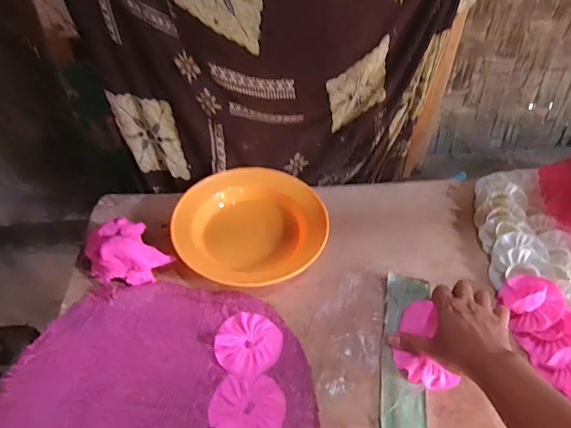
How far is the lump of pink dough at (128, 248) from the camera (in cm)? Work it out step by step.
Edges: (85, 257), (173, 257)
Actual size ~ 11.8 cm
Size in the image = 173 - 85 = 88 px
Focal length ~ 460 px
Distance = focal length * actual size / size in the image = 460 * 11.8 / 88 = 61.7 cm
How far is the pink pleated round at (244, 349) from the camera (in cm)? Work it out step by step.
Edges: (213, 345), (282, 345)
Actual size ~ 8.3 cm
Size in the image = 282 - 213 = 69 px
Distance = focal length * actual size / size in the image = 460 * 8.3 / 69 = 55.3 cm
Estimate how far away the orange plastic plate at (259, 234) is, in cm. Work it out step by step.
Edges: (169, 227), (329, 227)
Actual size ~ 23.6 cm
Size in the image = 329 - 169 = 160 px
Distance = focal length * actual size / size in the image = 460 * 23.6 / 160 = 67.8 cm
